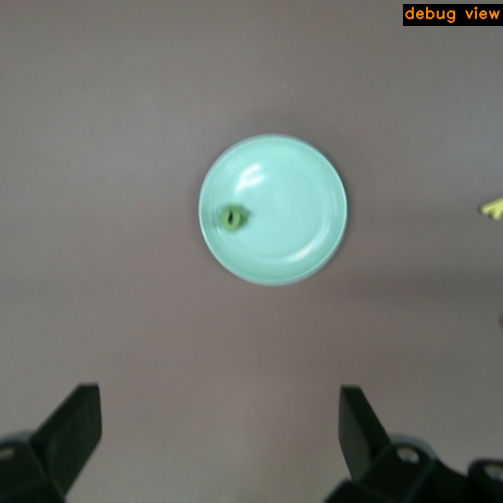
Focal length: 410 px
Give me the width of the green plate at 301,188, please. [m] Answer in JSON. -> {"result_m": 0.200}
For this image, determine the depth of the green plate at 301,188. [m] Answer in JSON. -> {"result_m": 0.558}
